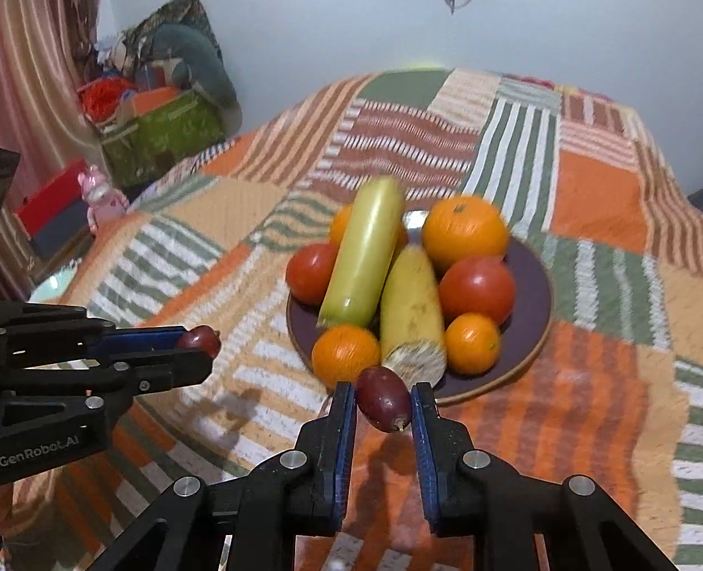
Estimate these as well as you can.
Question: Between the dark plate at (536, 281) and the patchwork striped cloth at (603, 365), which is at greater depth?
Answer: the dark plate

Question: Can you tell me whether pixel (460, 312) or pixel (199, 315) is closer to the camera?
Answer: pixel (460, 312)

Question: I need to know if pixel (227, 193) is closer than 20 centimetres to the camera. Write 1 for yes and 0 for no.
Answer: 0

